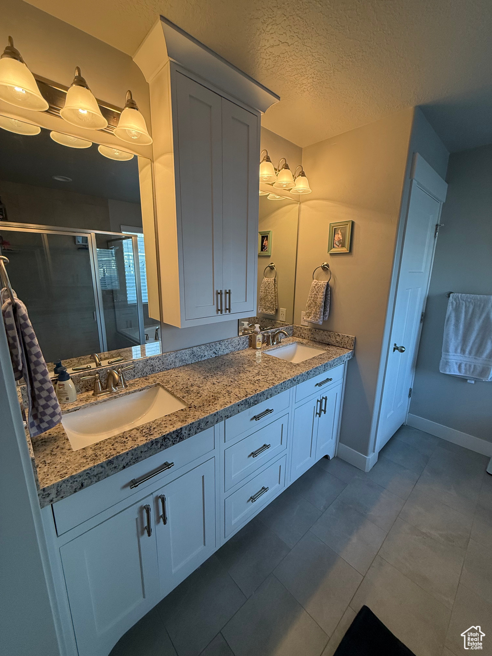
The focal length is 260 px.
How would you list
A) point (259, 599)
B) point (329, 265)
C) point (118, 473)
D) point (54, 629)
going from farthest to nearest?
point (329, 265), point (259, 599), point (118, 473), point (54, 629)

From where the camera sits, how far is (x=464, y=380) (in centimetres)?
222

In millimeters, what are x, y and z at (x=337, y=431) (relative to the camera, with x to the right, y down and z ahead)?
(745, 845, 2076)

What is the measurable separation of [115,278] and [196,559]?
1.36 m

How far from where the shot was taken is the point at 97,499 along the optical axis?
0.81 meters

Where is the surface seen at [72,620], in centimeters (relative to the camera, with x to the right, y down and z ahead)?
(-55, 93, 81)

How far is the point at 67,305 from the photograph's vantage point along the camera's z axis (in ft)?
3.63

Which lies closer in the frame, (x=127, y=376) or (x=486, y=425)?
(x=127, y=376)

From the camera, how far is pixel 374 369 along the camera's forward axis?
6.04ft

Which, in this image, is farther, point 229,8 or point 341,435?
point 341,435

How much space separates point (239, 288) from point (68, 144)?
0.99 meters

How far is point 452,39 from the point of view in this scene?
107 centimetres

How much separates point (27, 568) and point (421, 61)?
217 cm

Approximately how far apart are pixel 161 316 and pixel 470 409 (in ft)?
8.67

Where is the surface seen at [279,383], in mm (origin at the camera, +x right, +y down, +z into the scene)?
(174, 290, 1340)

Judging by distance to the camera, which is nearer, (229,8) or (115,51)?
(229,8)

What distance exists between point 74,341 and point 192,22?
1.39 meters

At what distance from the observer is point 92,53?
42.4 inches

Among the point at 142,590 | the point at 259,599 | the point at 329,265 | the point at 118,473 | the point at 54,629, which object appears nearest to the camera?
the point at 54,629

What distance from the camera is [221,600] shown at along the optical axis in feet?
3.87

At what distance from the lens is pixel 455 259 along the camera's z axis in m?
2.14

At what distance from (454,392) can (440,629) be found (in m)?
1.72

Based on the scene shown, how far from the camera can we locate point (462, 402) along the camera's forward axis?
7.33 ft
